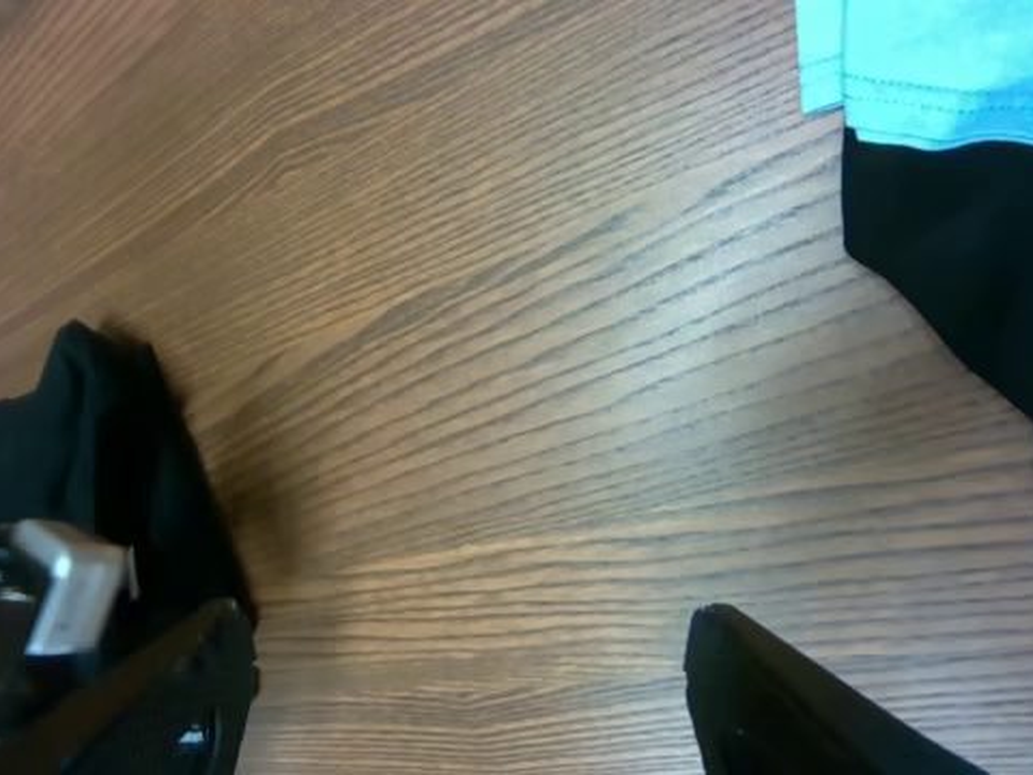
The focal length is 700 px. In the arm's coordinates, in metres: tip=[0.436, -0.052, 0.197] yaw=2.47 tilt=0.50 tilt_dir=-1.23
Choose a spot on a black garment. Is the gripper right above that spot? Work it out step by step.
Black garment: pixel (1006, 229)
Going straight down, the gripper lands at: (688, 394)
Error right in the picture ≈ 0.092 m
Error up in the picture ≈ 0.062 m
Picture right, in the arm's axes = (cos(yaw), sin(yaw)) = (cos(2.47), sin(2.47)) = (-0.783, 0.622)
Picture up, in the arm's axes = (-sin(yaw), cos(yaw)) = (-0.622, -0.783)
Move = error right × picture right + error up × picture up = 0.092 × (-0.783, 0.622) + 0.062 × (-0.622, -0.783) = (-0.111, 0.009) m
Target = tip + move = (0.436, -0.052) + (-0.111, 0.009) = (0.325, -0.043) m
Length of the move = √((-0.111)² + 0.009²) = 0.111 m
Lined up (within 0.02 m)? 0.111 ≥ 0.02, so no
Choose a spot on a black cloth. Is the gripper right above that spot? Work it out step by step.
Black cloth: pixel (74, 453)
Going straight down, the gripper lands at: (688, 394)
Error right in the picture ≈ -0.349 m
Error up in the picture ≈ -0.062 m
Picture right, in the arm's axes = (cos(yaw), sin(yaw)) = (cos(2.47), sin(2.47)) = (-0.783, 0.622)
Picture up, in the arm's axes = (-sin(yaw), cos(yaw)) = (-0.622, -0.783)
Move = error right × picture right + error up × picture up = -0.349 × (-0.783, 0.622) + (-0.062) × (-0.622, -0.783) = (0.312, -0.169) m
Target = tip + move = (0.436, -0.052) + (0.312, -0.169) = (0.748, -0.221) m
Length of the move = √(0.312² + (-0.169)²) = 0.355 m
Lined up (within 0.02 m)? 0.355 ≥ 0.02, so no
